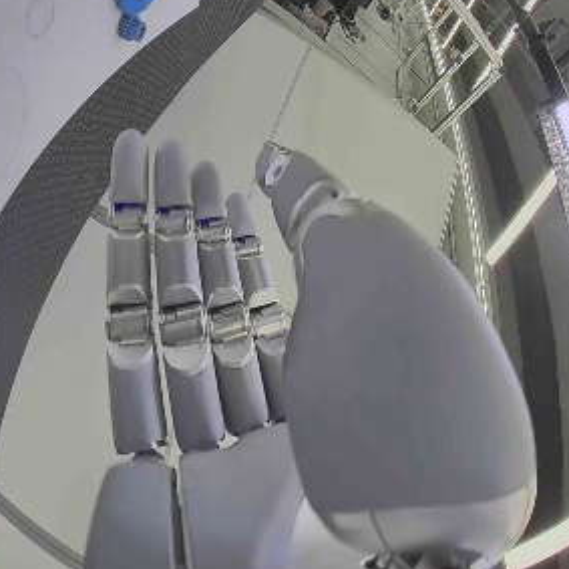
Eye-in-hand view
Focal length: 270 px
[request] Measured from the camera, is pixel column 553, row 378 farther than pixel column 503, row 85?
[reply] no
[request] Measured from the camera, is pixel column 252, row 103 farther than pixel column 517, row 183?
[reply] no
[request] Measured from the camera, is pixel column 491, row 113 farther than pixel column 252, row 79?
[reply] yes
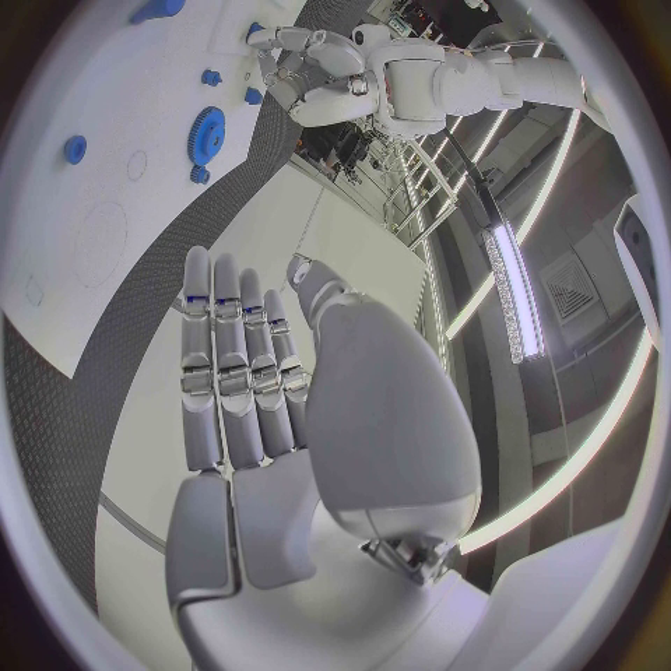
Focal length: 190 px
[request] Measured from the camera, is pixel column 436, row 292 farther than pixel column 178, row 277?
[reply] yes
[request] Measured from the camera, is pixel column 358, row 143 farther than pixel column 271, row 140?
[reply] yes
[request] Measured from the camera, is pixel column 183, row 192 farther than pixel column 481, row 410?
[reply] no
